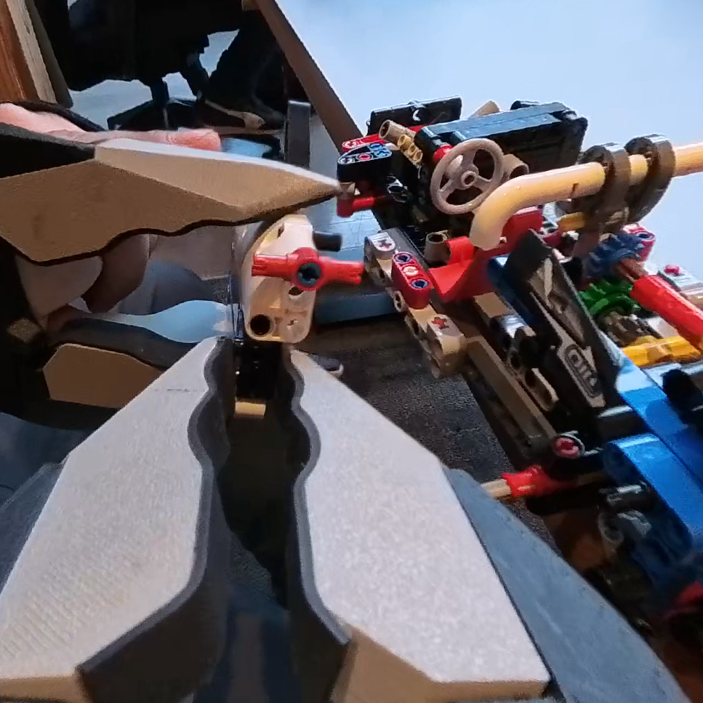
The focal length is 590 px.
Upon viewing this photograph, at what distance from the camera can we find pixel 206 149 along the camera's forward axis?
0.162m

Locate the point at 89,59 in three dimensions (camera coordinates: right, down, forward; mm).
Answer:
(-662, -722, 1451)

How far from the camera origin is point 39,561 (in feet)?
0.229

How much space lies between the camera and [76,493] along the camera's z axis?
82 mm

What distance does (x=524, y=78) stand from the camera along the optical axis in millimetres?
402

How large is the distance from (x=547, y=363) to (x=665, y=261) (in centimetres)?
13.9

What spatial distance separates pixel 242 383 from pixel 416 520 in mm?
68

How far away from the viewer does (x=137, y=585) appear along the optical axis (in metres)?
0.068

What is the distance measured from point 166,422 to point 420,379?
1087 mm

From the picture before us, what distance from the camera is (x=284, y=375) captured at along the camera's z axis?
0.126 meters

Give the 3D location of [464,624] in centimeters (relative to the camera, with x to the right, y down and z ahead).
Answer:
(1.3, 3.3, 7.1)

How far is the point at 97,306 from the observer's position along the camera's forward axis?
215 mm

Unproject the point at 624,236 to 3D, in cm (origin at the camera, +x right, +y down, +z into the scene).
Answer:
(7.1, -2.9, 17.6)

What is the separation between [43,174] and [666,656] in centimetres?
19.6

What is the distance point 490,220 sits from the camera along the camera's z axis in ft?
0.532

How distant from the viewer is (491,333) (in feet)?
0.696
